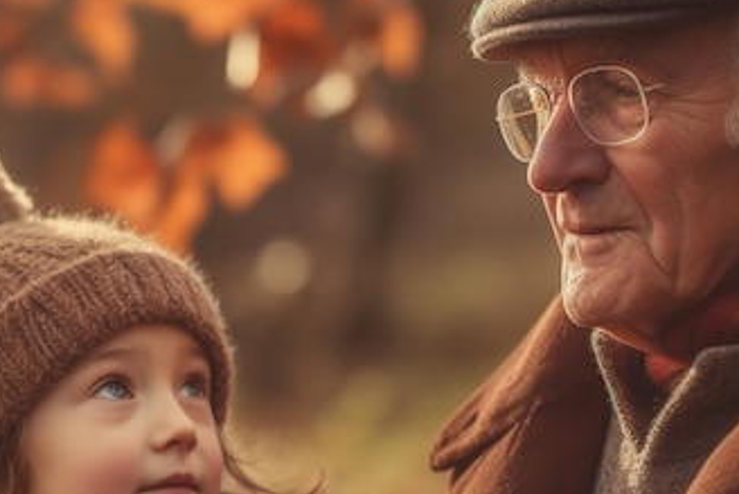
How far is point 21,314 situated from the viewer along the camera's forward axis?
8.84 feet

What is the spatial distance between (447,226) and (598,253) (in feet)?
56.0

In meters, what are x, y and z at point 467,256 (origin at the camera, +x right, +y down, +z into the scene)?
(1.07, 0.10, 18.53)

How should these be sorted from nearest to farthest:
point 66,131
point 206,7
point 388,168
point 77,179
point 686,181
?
point 686,181
point 206,7
point 77,179
point 388,168
point 66,131

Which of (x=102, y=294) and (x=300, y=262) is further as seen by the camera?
(x=300, y=262)

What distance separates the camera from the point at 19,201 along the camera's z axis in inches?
119

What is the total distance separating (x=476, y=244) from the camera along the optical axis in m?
18.9

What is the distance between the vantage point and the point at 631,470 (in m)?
2.60

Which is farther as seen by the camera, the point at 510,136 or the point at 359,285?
the point at 359,285

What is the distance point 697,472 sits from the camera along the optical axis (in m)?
2.49

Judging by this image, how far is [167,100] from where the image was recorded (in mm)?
17161

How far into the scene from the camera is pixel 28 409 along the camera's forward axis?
2.70 metres

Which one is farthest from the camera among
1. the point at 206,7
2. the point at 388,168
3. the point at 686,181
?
the point at 388,168

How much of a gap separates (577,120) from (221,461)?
2.67ft

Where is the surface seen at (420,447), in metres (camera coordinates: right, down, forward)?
(0.35, 1.37, 11.58)

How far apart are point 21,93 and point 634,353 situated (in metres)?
5.11

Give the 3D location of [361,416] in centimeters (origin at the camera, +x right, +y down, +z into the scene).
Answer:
(-6, 124, 1242)

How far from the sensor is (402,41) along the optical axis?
20.8 ft

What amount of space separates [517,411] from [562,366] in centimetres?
11

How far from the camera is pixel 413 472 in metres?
10.8

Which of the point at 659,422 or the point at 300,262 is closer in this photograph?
the point at 659,422

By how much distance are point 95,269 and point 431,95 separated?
15.0m

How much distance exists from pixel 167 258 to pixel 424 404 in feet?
33.5
